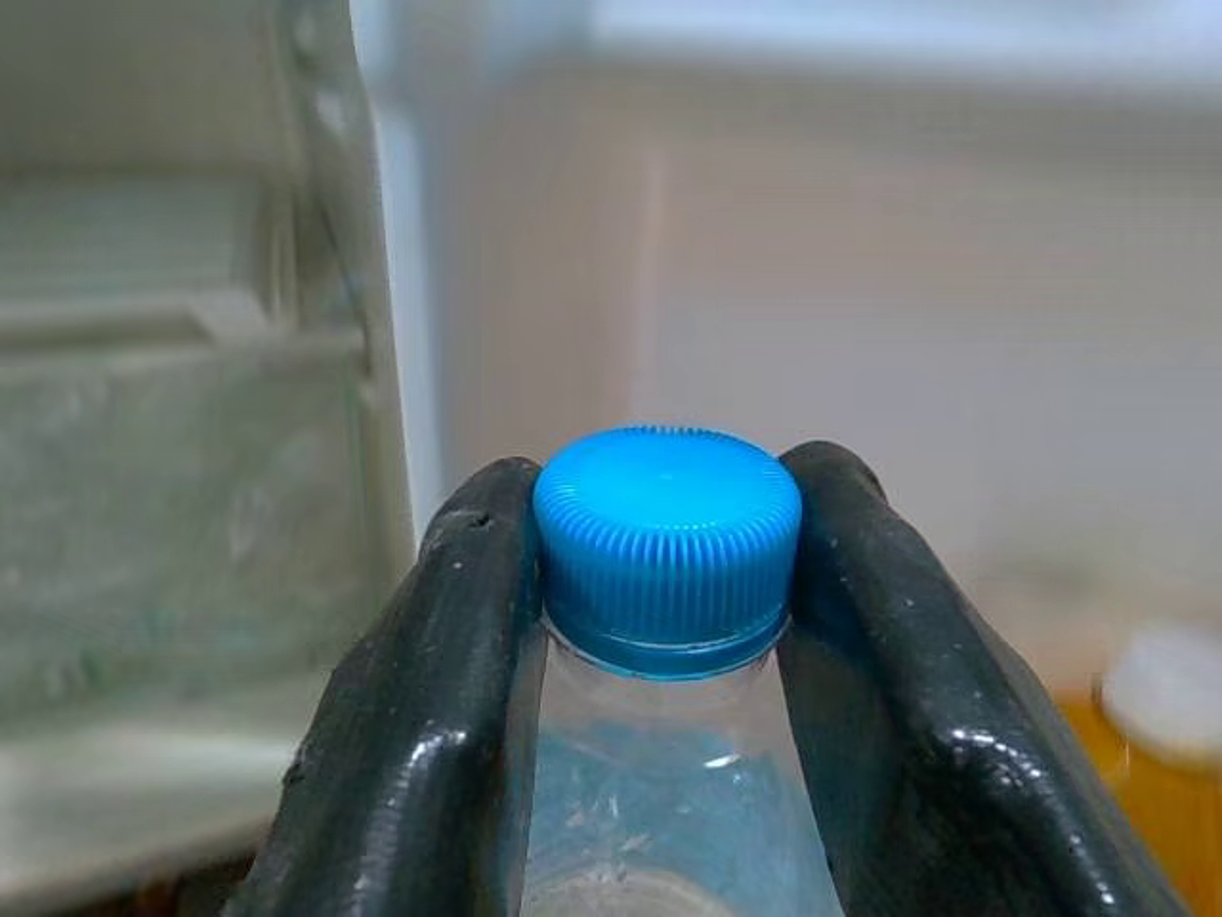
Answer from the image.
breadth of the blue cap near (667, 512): 2.6 cm.
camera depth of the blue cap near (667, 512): 7.9 cm.
